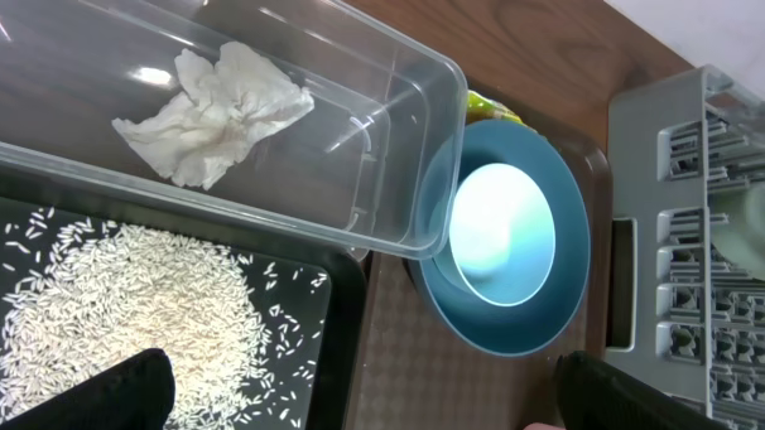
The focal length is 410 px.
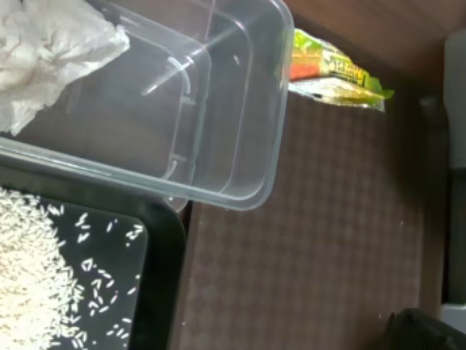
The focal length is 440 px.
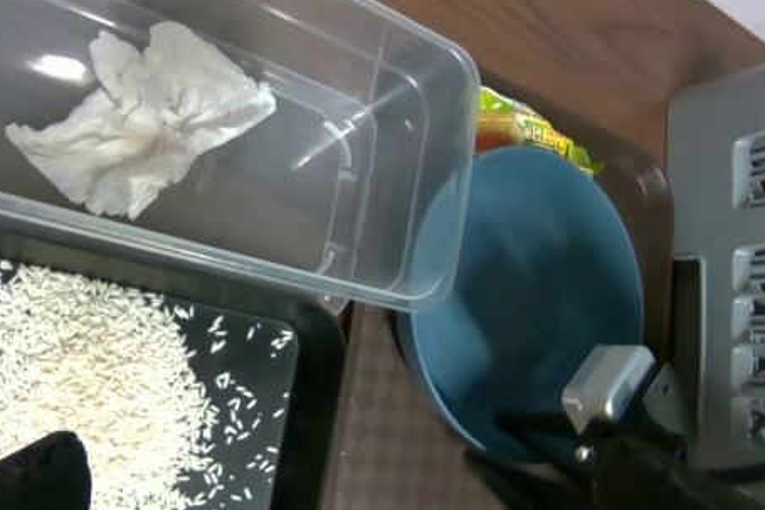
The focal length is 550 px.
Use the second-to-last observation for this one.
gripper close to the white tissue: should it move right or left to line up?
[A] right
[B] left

B

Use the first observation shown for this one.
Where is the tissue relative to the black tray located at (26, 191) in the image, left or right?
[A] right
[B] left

A

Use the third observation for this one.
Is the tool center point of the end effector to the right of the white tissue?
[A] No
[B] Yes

B

